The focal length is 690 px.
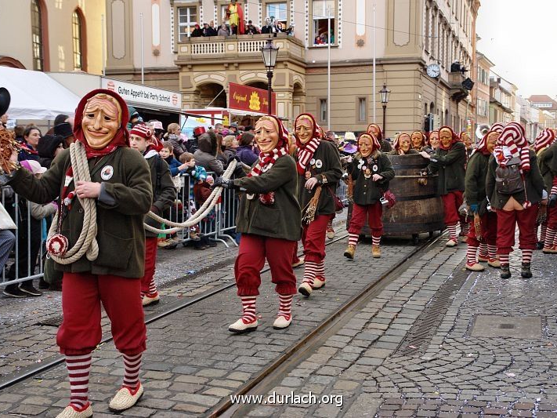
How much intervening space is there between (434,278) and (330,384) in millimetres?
4432

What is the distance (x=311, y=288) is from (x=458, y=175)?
475cm

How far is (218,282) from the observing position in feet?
28.6

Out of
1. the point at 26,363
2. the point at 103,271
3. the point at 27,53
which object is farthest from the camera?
the point at 27,53

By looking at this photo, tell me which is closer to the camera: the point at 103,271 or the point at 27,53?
the point at 103,271

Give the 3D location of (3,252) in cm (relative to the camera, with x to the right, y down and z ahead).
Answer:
(-283, 45, 717)

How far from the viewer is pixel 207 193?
36.5 feet

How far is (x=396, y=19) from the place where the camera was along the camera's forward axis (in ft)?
119

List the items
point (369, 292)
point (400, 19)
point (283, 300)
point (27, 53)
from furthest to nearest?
point (400, 19) > point (27, 53) > point (369, 292) > point (283, 300)

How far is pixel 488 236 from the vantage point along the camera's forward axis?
31.9 feet

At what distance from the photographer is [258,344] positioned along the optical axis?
5.91 m

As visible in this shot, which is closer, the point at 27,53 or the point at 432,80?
the point at 27,53

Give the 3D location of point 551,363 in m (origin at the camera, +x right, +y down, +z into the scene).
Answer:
(2.10, 1.18, 5.28)

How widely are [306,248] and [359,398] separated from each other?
11.6 feet

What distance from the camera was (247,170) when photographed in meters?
7.33

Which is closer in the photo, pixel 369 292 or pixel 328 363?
pixel 328 363

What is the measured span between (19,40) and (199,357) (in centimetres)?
2216

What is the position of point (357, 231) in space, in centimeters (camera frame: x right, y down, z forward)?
(119, 34, 1037)

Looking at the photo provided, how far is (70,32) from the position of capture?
29.2m

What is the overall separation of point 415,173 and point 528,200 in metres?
3.30

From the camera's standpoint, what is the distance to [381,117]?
3773 cm

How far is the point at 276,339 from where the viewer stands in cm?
608

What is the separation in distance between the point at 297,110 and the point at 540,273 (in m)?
30.0
